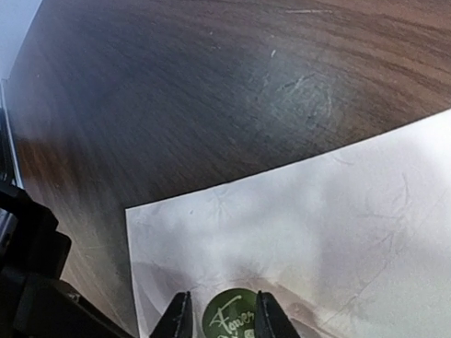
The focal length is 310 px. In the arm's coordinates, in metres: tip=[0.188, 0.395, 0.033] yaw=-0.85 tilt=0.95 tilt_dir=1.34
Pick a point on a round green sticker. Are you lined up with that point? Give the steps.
Round green sticker: pixel (231, 327)
Going straight down, the gripper lands at: (250, 300)
Error right in the image ≈ -0.009 m
Error up in the image ≈ -0.012 m
Image right, in the arm's axes = (cos(yaw), sin(yaw)) = (cos(-0.85), sin(-0.85)) = (0.660, -0.751)
Image up, in the arm's axes = (-sin(yaw), cos(yaw)) = (0.751, 0.660)
Move = error right × image right + error up × image up = -0.009 × (0.660, -0.751) + (-0.012) × (0.751, 0.660) = (-0.015, -0.001) m
Target = tip + move = (0.188, 0.395) + (-0.015, -0.001) = (0.173, 0.394) m
Length of the move = √((-0.015)² + (-0.001)²) = 0.015 m
Lined up (within 0.02 m)? 0.015 < 0.02, so yes
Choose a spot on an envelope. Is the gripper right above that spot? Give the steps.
Envelope: pixel (333, 227)
Going straight down, the gripper lands at: (250, 300)
Error right in the image ≈ 0.030 m
Error up in the image ≈ 0.025 m
Image right, in the arm's axes = (cos(yaw), sin(yaw)) = (cos(-0.85), sin(-0.85)) = (0.660, -0.751)
Image up, in the arm's axes = (-sin(yaw), cos(yaw)) = (0.751, 0.660)
Move = error right × image right + error up × image up = 0.030 × (0.660, -0.751) + 0.025 × (0.751, 0.660) = (0.039, -0.006) m
Target = tip + move = (0.188, 0.395) + (0.039, -0.006) = (0.227, 0.389) m
Length of the move = √(0.039² + (-0.006)²) = 0.039 m
Lined up (within 0.02 m)? 0.039 ≥ 0.02, so no
